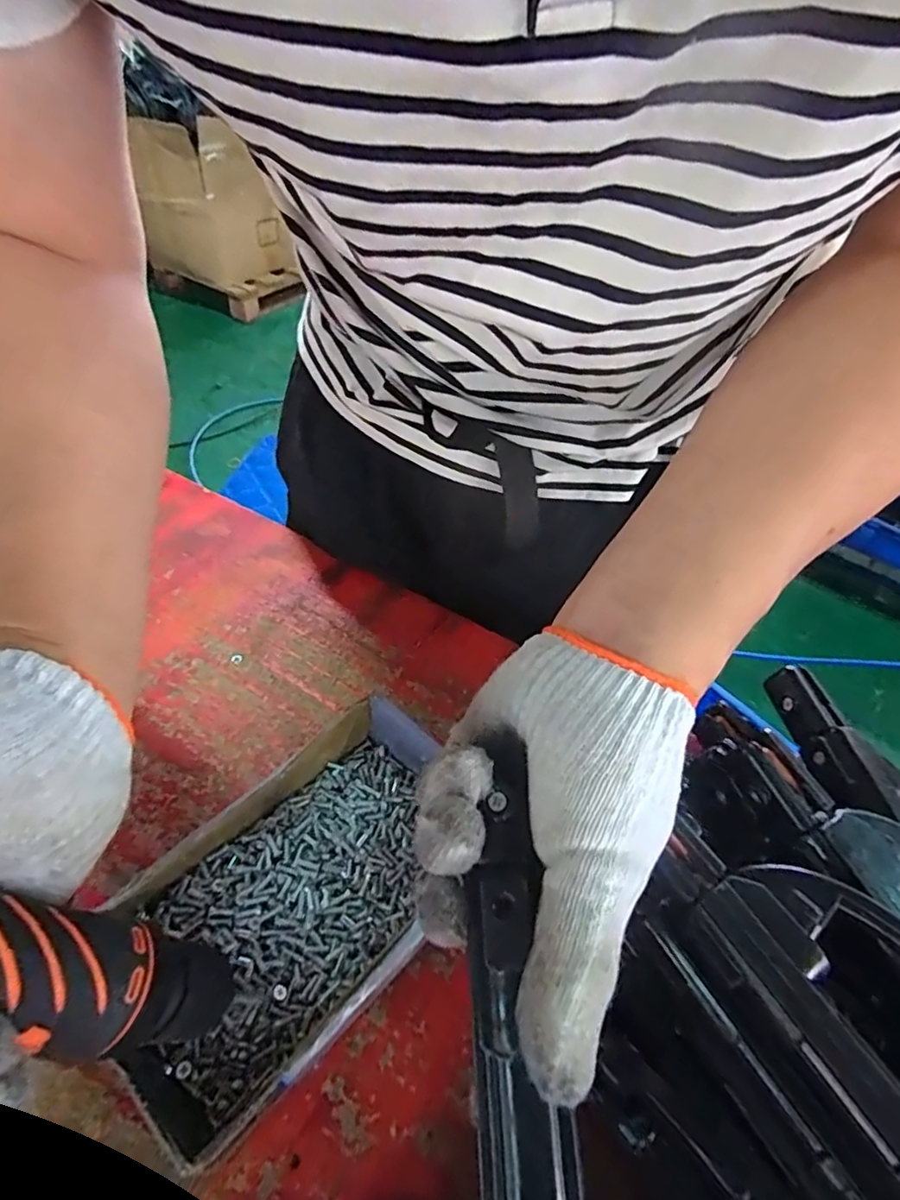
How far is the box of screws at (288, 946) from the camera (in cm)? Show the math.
Edges: (436, 741), (119, 1070)
Physical size: about 25.2 cm
Apparent size = sqrt((436 - 119)^2 + (1070 - 741)^2) = 457 px
Focal length: about 600 px
Distance from the camera = focal length * physical size / apparent size = 600 * 25.2 / 457 = 33.1 cm
